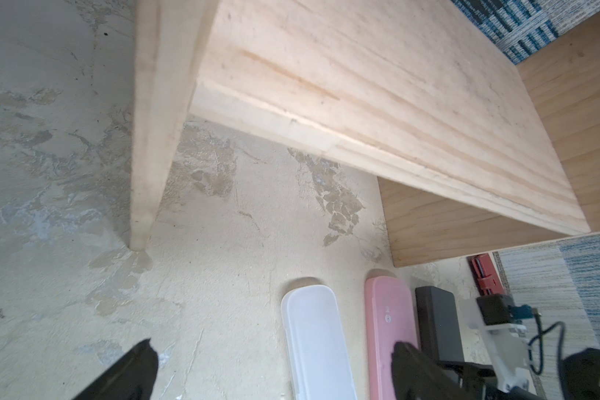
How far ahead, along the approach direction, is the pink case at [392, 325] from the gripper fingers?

0.184 m from the fingertips.

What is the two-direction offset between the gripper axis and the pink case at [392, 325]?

The gripper should go 0.165 m right and 0.203 m down.

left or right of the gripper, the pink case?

Going by the photo, right.

